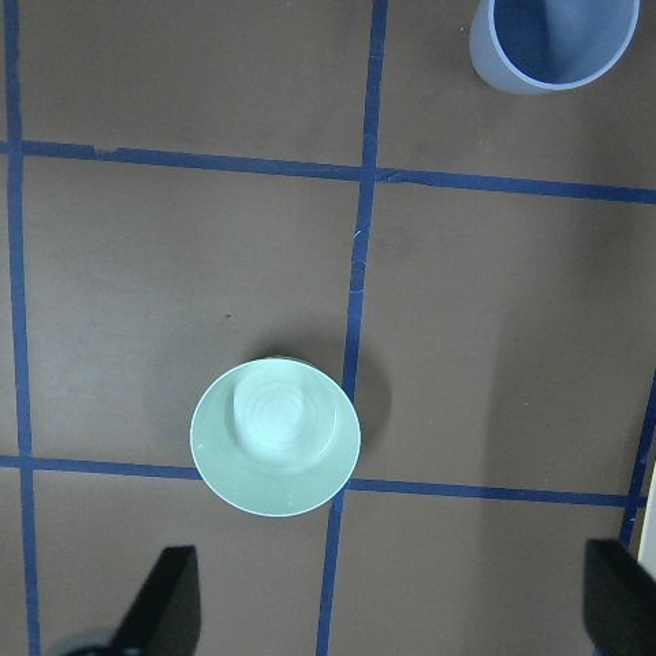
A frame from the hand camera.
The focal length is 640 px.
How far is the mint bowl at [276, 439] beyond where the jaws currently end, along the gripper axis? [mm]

The mint bowl at [276, 439] is 325 millimeters ahead.

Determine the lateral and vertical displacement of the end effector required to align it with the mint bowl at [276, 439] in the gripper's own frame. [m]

It's 0.062 meters to the left and 0.065 meters down in the gripper's frame.

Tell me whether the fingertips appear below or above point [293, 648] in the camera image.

The fingertips appear above point [293, 648] in the camera image.

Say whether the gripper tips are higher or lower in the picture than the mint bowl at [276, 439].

In the picture, the gripper tips appear lower than the mint bowl at [276, 439].

